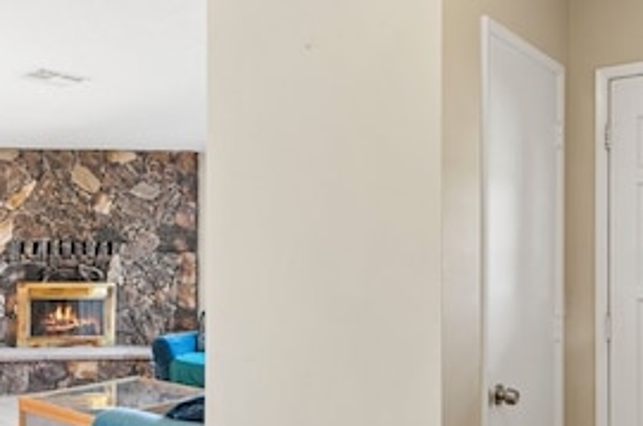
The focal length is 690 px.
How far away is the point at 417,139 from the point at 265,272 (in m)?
0.72

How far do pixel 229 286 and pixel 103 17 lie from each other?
5.08 feet

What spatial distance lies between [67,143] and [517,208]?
558 cm

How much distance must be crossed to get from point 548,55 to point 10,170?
616 centimetres

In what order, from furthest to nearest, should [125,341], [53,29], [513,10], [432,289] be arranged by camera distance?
[125,341] > [53,29] > [513,10] > [432,289]

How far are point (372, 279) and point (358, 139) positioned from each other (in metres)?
0.43

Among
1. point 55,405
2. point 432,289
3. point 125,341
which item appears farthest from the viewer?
point 125,341

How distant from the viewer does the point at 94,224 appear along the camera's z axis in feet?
24.2

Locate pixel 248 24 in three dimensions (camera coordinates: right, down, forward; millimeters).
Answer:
(-249, -645, 2437)

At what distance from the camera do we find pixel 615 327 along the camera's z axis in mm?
2567

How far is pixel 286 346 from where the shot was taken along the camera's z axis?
2.24 m

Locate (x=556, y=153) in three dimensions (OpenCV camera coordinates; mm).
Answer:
(905, -223, 2637)

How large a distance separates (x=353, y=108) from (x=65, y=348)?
5818 mm

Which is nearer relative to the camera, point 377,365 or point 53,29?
point 377,365

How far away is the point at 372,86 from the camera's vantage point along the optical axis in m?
2.08

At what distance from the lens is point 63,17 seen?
10.6 feet

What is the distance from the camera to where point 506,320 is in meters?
2.24

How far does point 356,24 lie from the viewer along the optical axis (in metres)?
2.13

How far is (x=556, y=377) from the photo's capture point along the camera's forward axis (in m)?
2.60

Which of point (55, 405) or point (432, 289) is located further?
point (55, 405)

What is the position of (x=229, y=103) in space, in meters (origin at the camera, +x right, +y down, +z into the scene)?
(-0.32, -0.38, 2.48)

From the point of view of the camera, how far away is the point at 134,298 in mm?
7407

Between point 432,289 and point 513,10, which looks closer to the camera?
point 432,289
